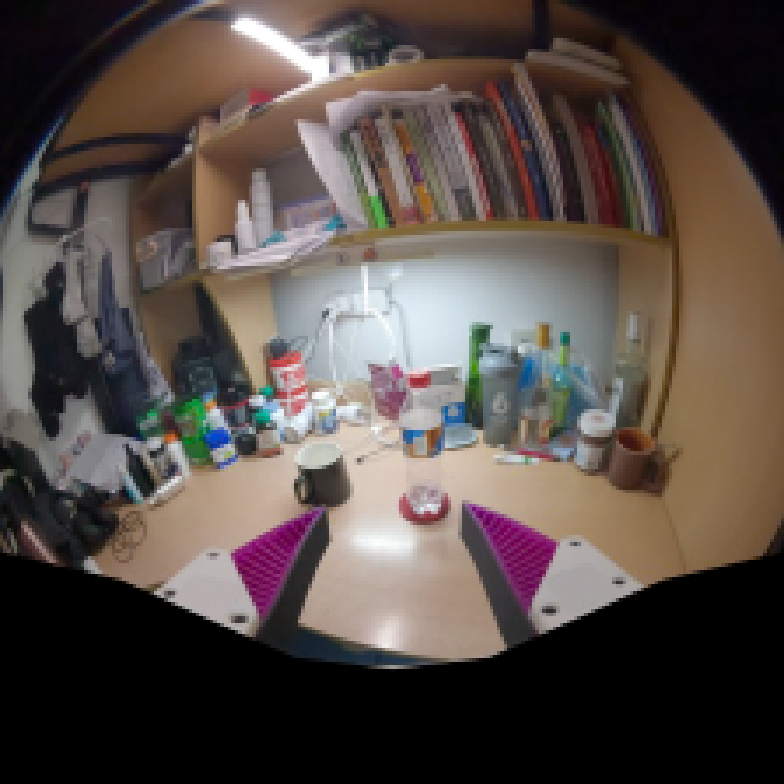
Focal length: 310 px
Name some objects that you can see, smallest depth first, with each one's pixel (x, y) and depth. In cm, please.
1. book: [414, 131], 39.9 cm
2. book: [428, 134], 40.3 cm
3. clear plastic bottle: [421, 425], 40.4 cm
4. brown mug: [635, 460], 43.0 cm
5. book: [460, 180], 43.8 cm
6. book: [379, 169], 45.1 cm
7. book: [400, 187], 45.3 cm
8. book: [425, 204], 46.3 cm
9. clear glass bottle: [628, 397], 51.0 cm
10. black mug: [323, 477], 52.5 cm
11. white plastic bottle: [260, 187], 59.7 cm
12. green glass bottle: [561, 376], 60.8 cm
13. green glass bottle: [477, 334], 67.8 cm

